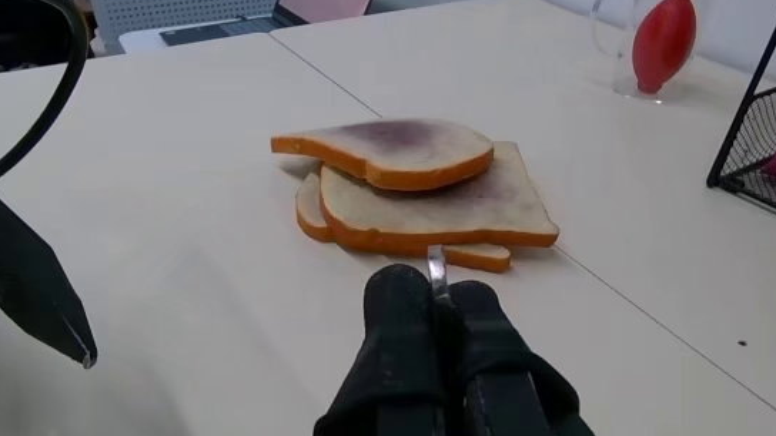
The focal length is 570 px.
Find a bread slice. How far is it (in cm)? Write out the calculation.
Location: (397, 153)
Edges: (308, 155), (491, 155)
Size in the image = 491 − 308 = 183 px
True size ≈ 12.0 cm
Depth = focal length × true size ÷ size in the image = 570 × 12.0 ÷ 183 = 37.4 cm
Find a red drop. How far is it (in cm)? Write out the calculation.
Location: (665, 34)
Edges: (641, 26), (691, 50)
Size in the image = √((691 − 641)² + (50 − 26)²) = 55 px
True size ≈ 4.9 cm
Depth = focal length × true size ÷ size in the image = 570 × 4.9 ÷ 55 = 50.8 cm
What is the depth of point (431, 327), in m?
0.09
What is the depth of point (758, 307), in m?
0.31
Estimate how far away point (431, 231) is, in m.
0.32
